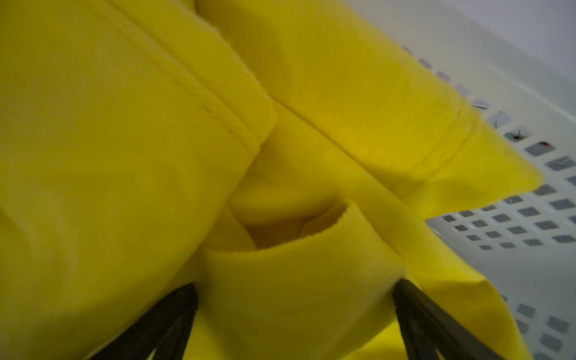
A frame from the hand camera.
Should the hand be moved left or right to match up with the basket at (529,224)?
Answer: right
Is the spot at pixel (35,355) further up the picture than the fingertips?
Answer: no
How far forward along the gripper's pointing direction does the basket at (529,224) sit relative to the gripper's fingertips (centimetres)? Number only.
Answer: 3.1
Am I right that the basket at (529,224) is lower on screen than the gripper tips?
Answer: no
